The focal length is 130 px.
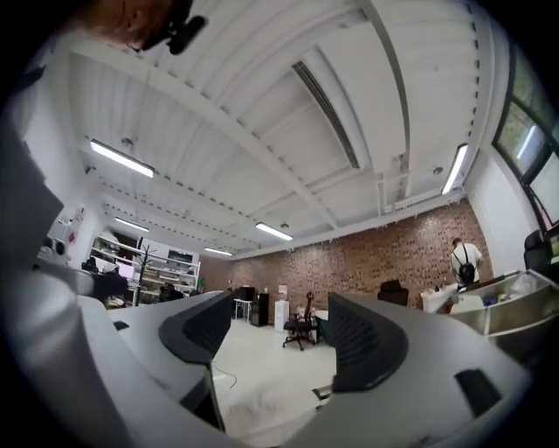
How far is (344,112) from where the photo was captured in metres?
0.940

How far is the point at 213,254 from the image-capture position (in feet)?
18.949

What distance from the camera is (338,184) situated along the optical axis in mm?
2262

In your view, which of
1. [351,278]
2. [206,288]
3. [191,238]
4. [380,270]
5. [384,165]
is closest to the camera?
[384,165]

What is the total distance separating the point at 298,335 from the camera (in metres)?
2.507

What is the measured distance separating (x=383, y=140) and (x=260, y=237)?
167.77 inches

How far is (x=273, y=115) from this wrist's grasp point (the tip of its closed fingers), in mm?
1765

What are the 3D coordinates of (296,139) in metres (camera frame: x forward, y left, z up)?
(1.554, -0.199, 1.137)

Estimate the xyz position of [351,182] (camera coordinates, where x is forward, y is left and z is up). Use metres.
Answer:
(2.205, -1.300, 0.797)

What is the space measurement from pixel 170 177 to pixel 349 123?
292.3 centimetres

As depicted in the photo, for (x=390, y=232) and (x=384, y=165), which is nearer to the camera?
(x=384, y=165)

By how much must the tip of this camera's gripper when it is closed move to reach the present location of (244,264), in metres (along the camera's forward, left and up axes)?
(5.612, 1.692, -1.735)

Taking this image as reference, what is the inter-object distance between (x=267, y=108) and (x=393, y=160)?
2.070 metres

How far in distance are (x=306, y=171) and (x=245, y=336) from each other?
402.3cm

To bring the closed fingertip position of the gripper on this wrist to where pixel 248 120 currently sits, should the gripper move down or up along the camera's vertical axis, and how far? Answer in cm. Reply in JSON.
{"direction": "up", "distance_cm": 131.2}

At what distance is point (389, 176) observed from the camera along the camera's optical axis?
6.398 feet

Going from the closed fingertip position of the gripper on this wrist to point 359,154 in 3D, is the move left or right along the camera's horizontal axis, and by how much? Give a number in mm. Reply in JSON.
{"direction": "right", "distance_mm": 943}

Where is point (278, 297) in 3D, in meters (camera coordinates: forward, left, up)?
(4.056, 0.110, -2.385)

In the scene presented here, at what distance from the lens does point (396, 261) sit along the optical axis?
7.686 ft

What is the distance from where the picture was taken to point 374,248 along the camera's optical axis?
2.763 metres

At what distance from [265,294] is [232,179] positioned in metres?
3.777

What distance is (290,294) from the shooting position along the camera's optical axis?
12.517ft

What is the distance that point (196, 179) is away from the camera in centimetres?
210.8

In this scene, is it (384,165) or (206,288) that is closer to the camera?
(384,165)

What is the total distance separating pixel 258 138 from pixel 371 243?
3251 millimetres

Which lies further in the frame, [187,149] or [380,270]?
[380,270]

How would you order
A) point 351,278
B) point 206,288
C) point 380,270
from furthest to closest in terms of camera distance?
point 206,288 → point 351,278 → point 380,270
